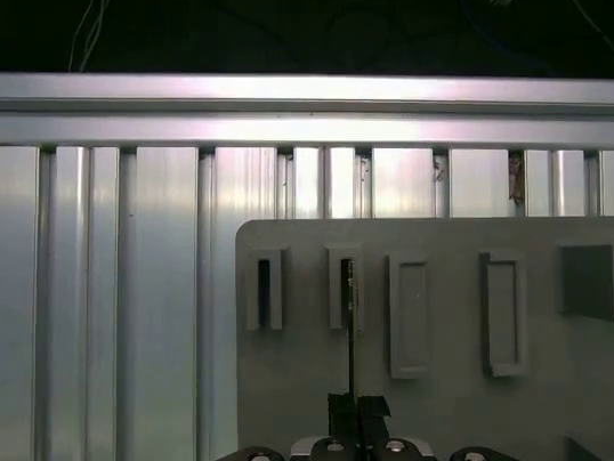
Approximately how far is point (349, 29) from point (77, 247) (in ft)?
3.29

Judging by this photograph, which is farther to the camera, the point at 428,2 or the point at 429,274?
the point at 428,2

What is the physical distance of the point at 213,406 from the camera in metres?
0.23

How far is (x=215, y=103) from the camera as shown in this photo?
0.23 metres

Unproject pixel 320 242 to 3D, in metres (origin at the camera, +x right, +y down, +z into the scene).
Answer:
(0.007, 0.006, 0.221)

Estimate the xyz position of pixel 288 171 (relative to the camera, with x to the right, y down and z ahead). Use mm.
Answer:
(-9, -30, 235)

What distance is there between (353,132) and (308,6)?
981 millimetres

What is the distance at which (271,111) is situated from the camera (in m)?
0.24

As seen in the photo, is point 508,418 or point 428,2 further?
point 428,2

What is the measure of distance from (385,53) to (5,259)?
1009 mm

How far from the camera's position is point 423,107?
0.760 feet

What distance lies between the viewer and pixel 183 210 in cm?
23.1

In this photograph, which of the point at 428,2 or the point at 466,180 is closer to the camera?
the point at 466,180

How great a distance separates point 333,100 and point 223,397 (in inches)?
6.26

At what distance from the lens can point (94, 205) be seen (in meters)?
0.23

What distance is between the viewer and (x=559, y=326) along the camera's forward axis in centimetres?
21.7

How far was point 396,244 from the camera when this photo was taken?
22.0 cm
